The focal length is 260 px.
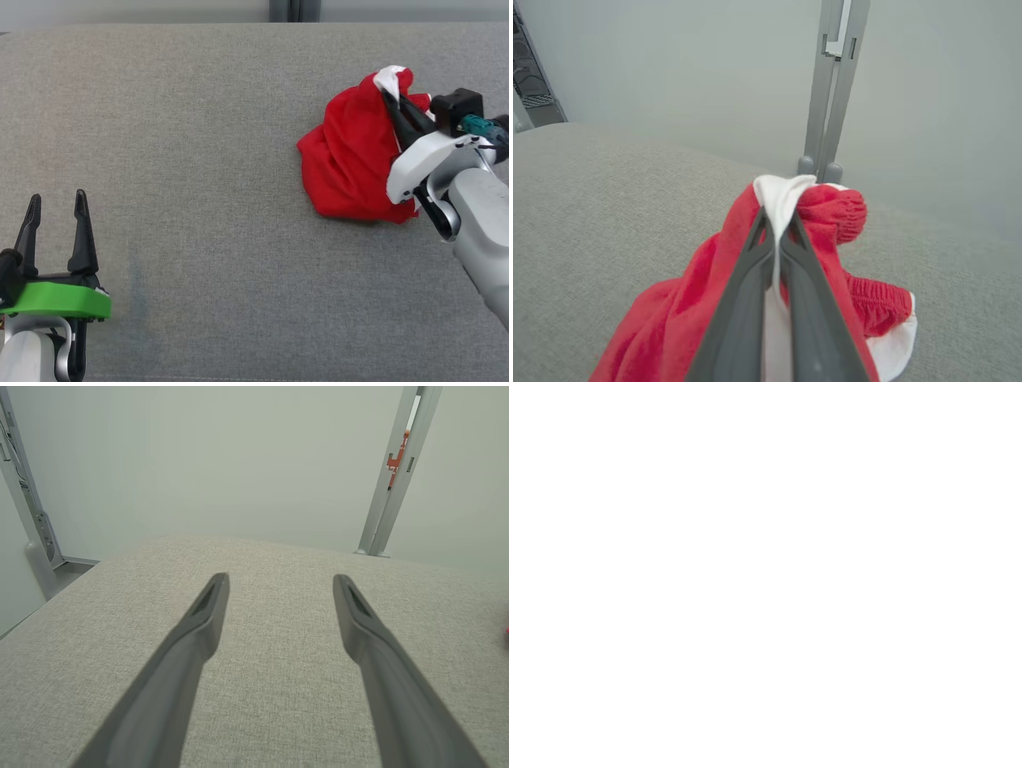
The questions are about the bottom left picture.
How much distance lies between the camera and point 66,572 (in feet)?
3.042

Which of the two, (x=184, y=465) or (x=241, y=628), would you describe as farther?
(x=184, y=465)

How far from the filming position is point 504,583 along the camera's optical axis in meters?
0.374

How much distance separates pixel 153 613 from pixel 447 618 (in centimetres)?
33.1

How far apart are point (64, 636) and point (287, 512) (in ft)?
1.891

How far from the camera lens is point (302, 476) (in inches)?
25.54

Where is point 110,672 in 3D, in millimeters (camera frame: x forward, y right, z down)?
(223, -118, 79)

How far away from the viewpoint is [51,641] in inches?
10.03

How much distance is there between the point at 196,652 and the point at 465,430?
76.2 cm

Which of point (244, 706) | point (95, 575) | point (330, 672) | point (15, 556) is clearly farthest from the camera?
point (15, 556)

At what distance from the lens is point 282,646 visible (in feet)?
0.804

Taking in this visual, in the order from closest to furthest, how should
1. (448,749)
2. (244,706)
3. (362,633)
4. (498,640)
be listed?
(448,749) → (362,633) → (244,706) → (498,640)

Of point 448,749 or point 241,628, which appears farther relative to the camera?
point 241,628

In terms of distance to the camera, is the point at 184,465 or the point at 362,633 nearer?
the point at 362,633

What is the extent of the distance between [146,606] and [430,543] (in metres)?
0.736

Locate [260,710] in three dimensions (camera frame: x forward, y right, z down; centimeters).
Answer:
(19.7, 0.5, 10.1)

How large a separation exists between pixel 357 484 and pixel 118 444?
0.631 m

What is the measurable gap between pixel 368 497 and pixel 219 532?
425 mm

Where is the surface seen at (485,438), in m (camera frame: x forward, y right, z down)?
(0.528, 0.532, -0.320)

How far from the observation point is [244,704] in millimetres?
200

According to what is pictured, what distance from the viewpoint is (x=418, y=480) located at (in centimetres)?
60.6

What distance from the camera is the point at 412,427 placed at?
55.4cm

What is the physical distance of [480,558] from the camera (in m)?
0.679
